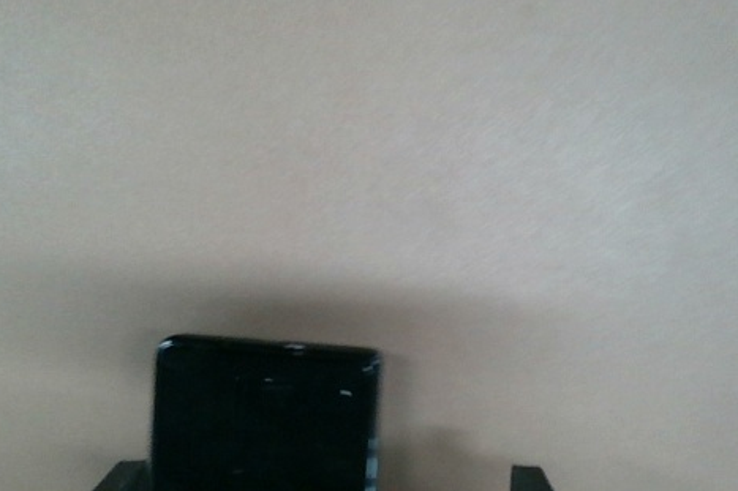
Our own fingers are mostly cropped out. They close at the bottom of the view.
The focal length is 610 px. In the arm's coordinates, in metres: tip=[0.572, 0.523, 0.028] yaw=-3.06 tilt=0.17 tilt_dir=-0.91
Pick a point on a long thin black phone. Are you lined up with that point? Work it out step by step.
Long thin black phone: at (261, 482)
Spot straight below the gripper: (340, 464)
Offset right in the picture ≈ -0.024 m
Offset up in the picture ≈ -0.006 m
Picture right, in the arm's axes = (cos(yaw), sin(yaw)) = (cos(-3.06), sin(-3.06)) = (-0.997, -0.082)
Picture up, in the arm's axes = (-sin(yaw), cos(yaw)) = (0.082, -0.997)
Move = offset right · picture right + offset up · picture up = -0.024 · (-0.997, -0.082) + (-0.006) · (0.082, -0.997) = (0.023, 0.008) m
Goal = tip + move = (0.572, 0.523) + (0.023, 0.008) = (0.595, 0.531) m
Length of the move = √(0.023² + 0.008²) = 0.024 m
Lined up (within 0.02 m)? 0.024 ≥ 0.02, so no
